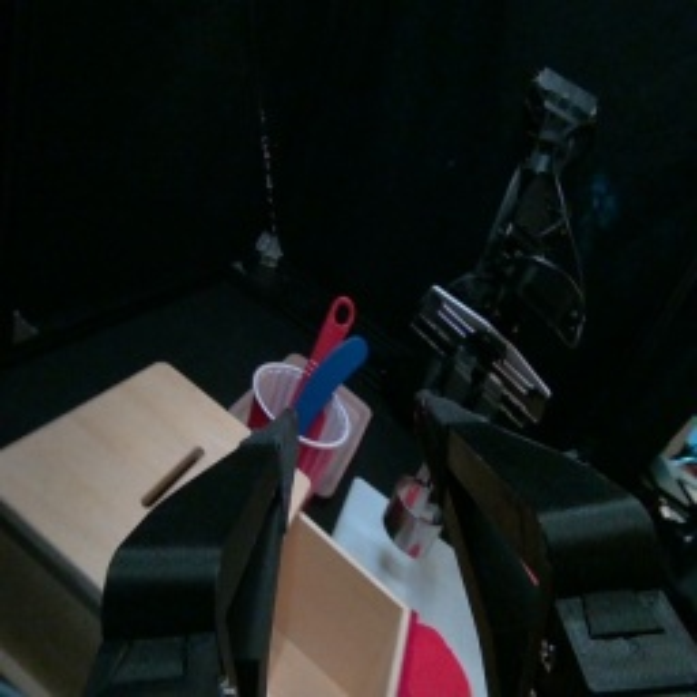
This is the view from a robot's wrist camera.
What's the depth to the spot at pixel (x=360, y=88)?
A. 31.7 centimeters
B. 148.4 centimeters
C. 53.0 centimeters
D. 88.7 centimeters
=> D
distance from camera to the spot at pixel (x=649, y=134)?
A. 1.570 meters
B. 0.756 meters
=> B
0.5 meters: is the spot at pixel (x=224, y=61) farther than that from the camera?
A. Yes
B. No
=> A
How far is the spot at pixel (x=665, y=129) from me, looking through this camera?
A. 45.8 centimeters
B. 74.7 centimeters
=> B
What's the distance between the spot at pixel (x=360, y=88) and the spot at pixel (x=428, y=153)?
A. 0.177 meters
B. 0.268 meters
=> A
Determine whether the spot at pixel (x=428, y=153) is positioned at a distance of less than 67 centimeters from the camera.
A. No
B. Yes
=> A
